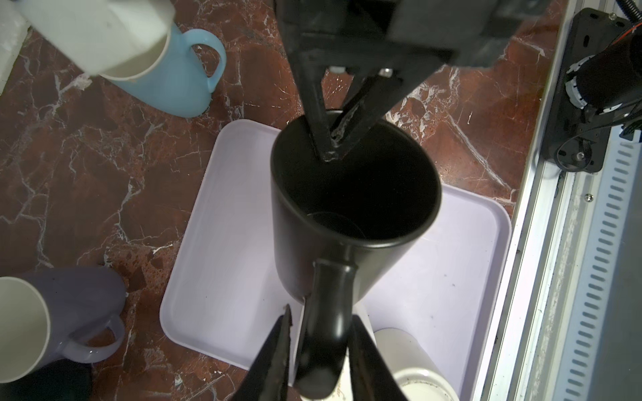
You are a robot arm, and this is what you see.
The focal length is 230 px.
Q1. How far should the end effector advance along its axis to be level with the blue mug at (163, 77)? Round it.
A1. 18 cm

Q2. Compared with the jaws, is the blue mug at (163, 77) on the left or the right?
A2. left

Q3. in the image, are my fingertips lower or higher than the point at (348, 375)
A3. higher

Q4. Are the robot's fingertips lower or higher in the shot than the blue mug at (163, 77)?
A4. lower

